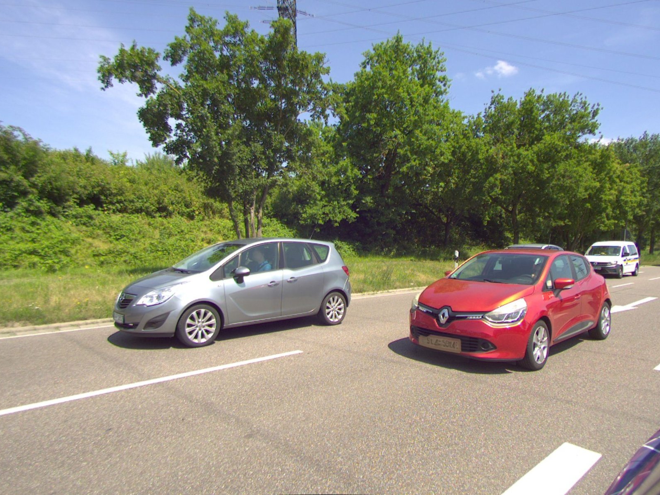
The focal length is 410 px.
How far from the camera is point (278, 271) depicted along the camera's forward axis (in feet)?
22.4

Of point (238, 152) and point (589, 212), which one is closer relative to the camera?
point (238, 152)

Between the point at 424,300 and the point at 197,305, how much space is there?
10.6 ft

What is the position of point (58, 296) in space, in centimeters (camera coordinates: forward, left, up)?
(790, 526, -91)

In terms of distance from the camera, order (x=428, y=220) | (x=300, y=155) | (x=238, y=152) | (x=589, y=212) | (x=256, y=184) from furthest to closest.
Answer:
(x=428, y=220) > (x=589, y=212) > (x=300, y=155) > (x=256, y=184) > (x=238, y=152)

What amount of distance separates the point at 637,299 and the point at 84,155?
24.7 meters

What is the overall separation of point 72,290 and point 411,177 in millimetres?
23226

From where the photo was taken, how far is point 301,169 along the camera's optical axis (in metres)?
13.9

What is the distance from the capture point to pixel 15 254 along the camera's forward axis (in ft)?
45.2

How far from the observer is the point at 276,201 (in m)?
27.3

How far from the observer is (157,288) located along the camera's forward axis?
229 inches

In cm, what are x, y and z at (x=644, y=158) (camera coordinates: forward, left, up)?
(4585, -3499, 952)

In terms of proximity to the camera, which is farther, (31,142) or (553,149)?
(553,149)

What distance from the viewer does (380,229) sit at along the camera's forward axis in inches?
1084

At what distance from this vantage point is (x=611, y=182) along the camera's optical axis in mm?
30911

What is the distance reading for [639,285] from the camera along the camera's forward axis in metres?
15.5

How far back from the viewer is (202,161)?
37.4 ft

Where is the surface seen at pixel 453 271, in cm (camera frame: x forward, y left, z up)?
(649, -195, -36)

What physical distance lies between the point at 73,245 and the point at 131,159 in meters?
9.84

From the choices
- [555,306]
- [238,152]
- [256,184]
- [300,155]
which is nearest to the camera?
[555,306]

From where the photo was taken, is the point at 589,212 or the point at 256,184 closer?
the point at 256,184

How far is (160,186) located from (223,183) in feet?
40.8

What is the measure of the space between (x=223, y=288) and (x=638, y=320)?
8.07 meters
